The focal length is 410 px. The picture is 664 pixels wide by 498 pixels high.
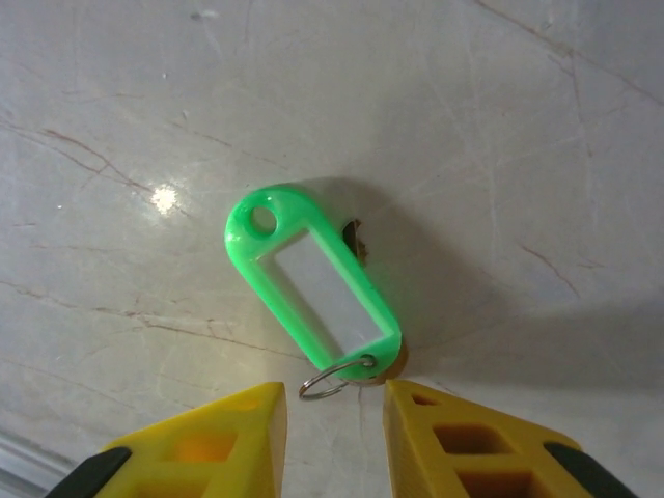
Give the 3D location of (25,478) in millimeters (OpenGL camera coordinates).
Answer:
(-94, -71, -126)

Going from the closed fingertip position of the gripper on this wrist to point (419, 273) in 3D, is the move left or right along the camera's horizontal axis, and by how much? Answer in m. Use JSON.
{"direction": "right", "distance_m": 0.018}

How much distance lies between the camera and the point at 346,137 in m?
0.08

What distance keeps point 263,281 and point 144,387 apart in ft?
0.16

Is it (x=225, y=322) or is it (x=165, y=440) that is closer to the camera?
(x=165, y=440)

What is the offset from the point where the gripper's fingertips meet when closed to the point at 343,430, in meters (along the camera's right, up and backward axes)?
(0.003, -0.013, -0.016)

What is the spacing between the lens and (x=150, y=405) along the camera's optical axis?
0.11m

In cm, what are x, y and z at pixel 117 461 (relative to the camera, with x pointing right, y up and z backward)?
(-3.2, -3.2, -6.2)

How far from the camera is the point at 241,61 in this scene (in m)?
0.07

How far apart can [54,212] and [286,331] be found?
2.23 inches

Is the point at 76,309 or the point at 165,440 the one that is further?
the point at 76,309

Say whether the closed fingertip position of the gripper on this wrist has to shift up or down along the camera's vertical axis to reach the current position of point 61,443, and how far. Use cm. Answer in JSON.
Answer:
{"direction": "down", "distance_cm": 2.1}

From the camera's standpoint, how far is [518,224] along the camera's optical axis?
0.08 m

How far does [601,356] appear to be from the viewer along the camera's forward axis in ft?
0.31

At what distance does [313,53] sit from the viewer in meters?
0.07

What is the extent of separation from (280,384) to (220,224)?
0.04 metres

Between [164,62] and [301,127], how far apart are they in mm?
27

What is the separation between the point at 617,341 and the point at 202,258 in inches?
3.73

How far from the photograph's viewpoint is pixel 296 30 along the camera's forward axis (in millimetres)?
69

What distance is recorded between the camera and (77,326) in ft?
0.33

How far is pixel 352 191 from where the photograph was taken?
0.264 feet

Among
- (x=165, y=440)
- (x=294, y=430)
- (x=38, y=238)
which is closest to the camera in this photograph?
(x=165, y=440)

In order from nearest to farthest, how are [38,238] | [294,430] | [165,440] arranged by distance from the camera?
[165,440] → [38,238] → [294,430]

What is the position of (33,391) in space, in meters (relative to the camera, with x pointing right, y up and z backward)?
(-0.080, -0.038, -0.110)

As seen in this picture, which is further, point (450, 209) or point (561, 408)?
point (561, 408)

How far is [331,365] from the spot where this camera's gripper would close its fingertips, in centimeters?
0.9

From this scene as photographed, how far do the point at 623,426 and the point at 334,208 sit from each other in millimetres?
92
